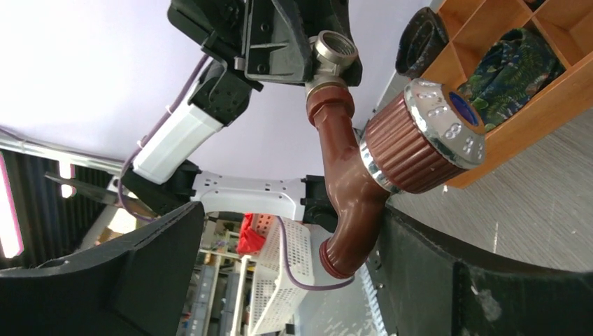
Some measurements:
How wide do my fingers need to spread to hold the knob at (423, 141)? 4.2 centimetres
Work out how far the curved spout at (356, 195) is from the camera's viewpoint. 12.1 centimetres
